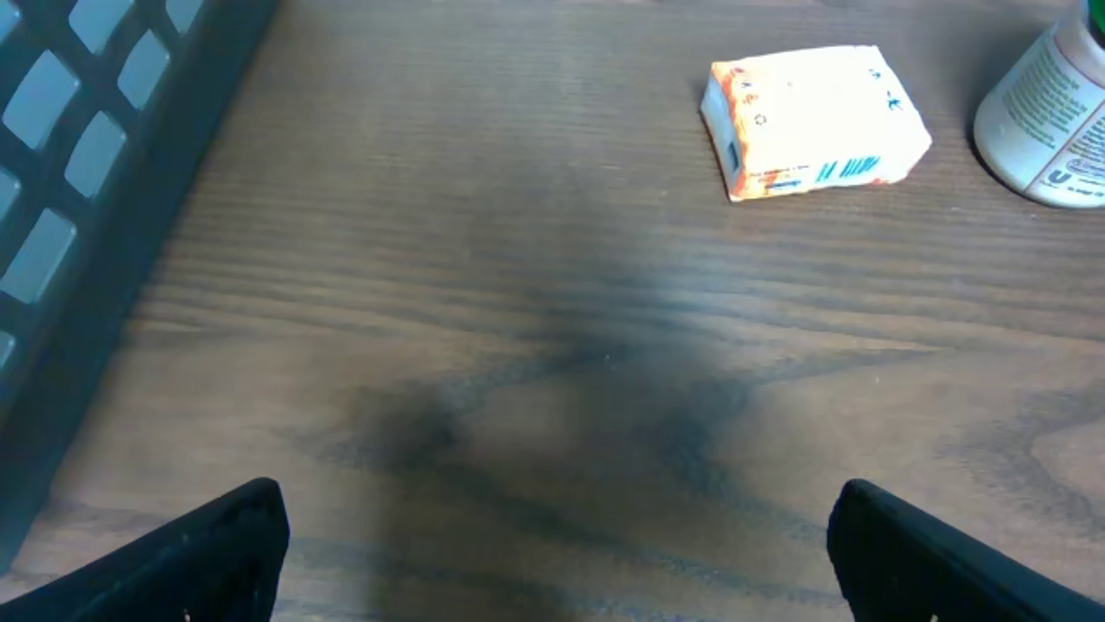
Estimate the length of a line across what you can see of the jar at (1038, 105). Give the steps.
Physical span ≈ 6.1 cm
Endpoints: (1038, 37), (1038, 203)
Span in pixels = 203 - 37 = 166 px
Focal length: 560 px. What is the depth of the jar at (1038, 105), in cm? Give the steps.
Depth = focal length · physical span / span in pixels = 560 · 6.1 / 166 = 20.6 cm
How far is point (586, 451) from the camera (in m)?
0.187
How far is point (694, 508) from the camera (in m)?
0.180
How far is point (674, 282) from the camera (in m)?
0.212
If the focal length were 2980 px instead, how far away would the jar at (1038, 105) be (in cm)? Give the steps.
Depth = focal length · physical span / span in pixels = 2980 · 6.1 / 166 = 109.5 cm
